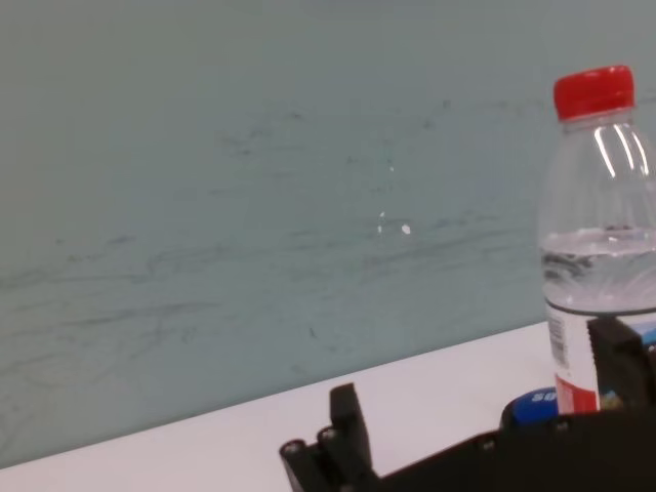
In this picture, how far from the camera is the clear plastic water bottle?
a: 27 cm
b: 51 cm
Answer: a
